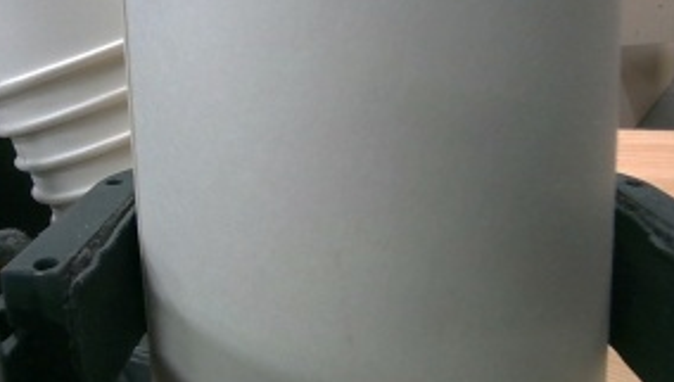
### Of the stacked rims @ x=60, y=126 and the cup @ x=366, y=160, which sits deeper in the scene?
The stacked rims.

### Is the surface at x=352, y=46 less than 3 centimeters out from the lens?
No.

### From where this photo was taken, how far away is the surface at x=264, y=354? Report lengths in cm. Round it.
6 centimeters.

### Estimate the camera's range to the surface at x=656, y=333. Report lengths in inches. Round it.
3 inches.

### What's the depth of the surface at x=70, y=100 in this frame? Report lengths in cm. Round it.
17 centimeters.

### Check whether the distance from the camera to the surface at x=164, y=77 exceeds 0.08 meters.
No.

